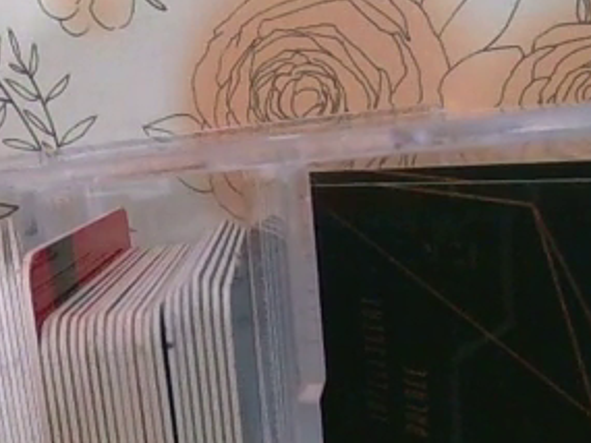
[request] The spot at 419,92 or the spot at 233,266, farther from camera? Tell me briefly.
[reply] the spot at 419,92
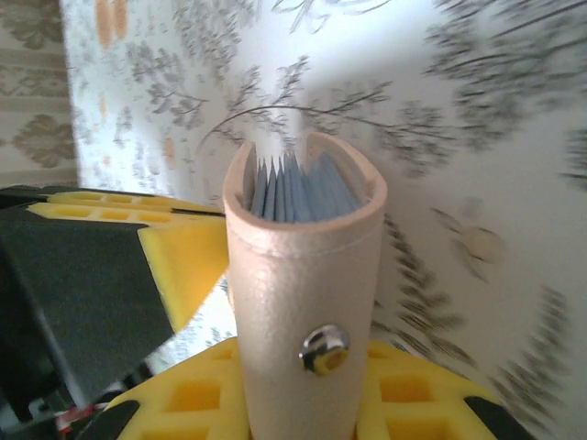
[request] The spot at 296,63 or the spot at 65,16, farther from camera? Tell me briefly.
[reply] the spot at 65,16
